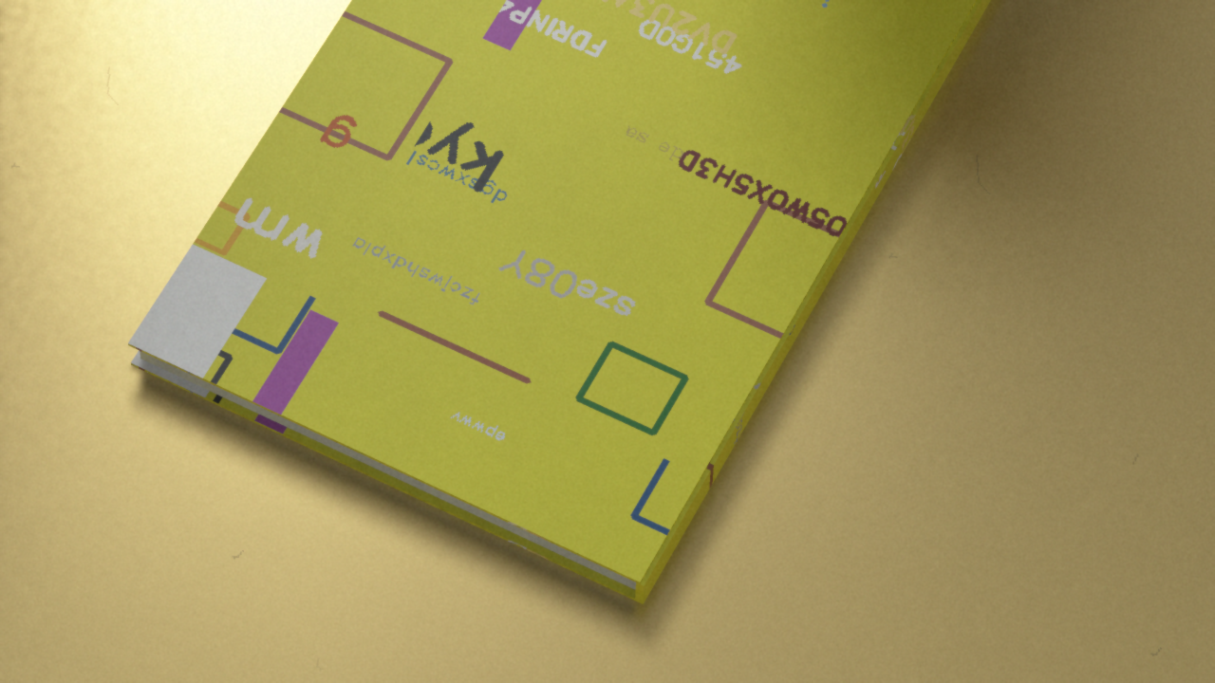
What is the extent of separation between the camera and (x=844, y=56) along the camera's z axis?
1.184m

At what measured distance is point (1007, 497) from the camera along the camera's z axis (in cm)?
113.8

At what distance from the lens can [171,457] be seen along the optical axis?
114.0 centimetres

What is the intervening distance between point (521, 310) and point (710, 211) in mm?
51

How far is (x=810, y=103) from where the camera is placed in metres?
1.178

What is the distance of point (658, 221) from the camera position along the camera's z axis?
116.1cm

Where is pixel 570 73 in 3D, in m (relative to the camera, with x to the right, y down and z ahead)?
(-0.009, -0.063, 1.181)

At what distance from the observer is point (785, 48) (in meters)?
1.185

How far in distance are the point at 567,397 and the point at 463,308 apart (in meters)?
0.033

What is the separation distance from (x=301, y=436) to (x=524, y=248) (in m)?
0.068

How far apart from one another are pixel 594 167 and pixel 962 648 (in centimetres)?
14.5

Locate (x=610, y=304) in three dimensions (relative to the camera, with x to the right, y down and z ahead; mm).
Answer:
(1, -9, 1150)

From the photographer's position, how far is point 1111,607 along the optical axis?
3.690 feet

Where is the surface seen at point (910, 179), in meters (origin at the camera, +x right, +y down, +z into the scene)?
(0.071, -0.038, 1.179)

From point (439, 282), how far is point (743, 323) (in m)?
0.071

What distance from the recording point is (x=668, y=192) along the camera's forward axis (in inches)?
45.87

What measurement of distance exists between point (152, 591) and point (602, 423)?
108mm

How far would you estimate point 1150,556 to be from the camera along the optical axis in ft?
3.711
